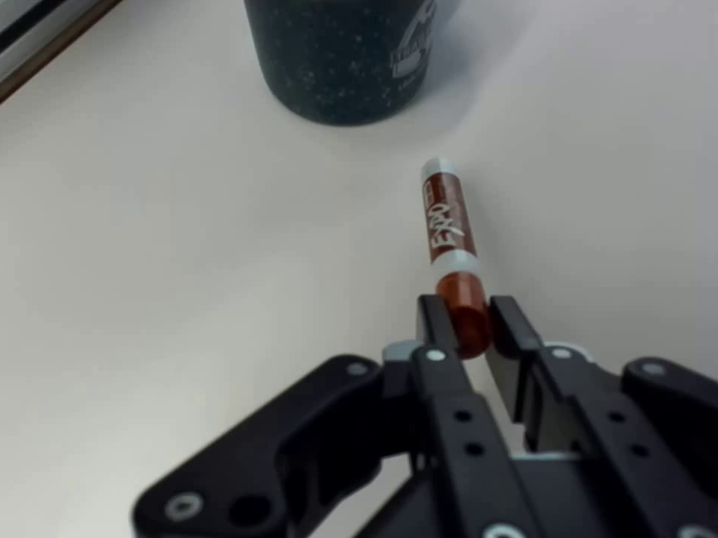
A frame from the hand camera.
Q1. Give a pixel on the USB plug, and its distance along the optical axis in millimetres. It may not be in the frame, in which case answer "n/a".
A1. n/a

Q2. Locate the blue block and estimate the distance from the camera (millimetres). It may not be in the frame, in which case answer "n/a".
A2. n/a

Q3. What's the z-distance of the marker from the camera? Use a full sentence. It may not be in the frame, in which case answer "n/a".
A3. The picture puts the marker at a depth of 201 millimeters.

